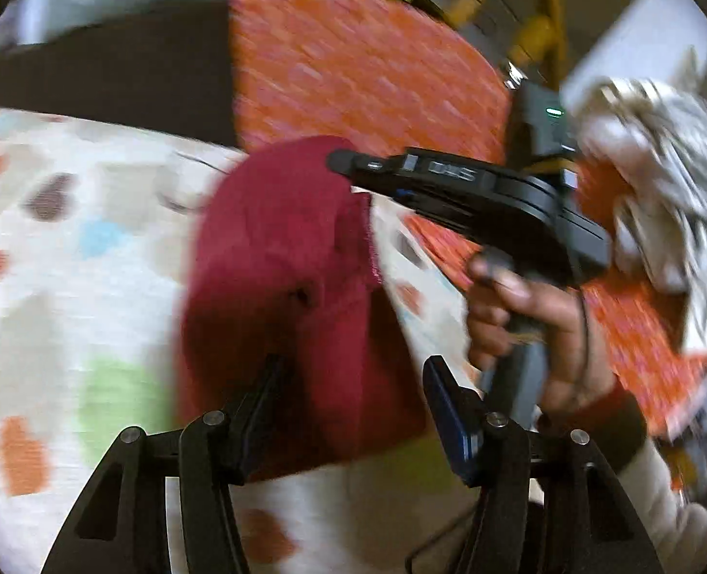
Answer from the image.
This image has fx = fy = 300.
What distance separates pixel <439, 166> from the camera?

Depth: 0.121 m.

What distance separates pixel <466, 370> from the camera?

Depth: 0.428 m.

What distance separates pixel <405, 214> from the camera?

Depth: 0.620 m.

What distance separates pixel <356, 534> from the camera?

Depth: 0.181 m.

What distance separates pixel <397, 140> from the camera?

Depth: 0.542 m.

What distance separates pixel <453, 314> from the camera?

Depth: 0.511 m.

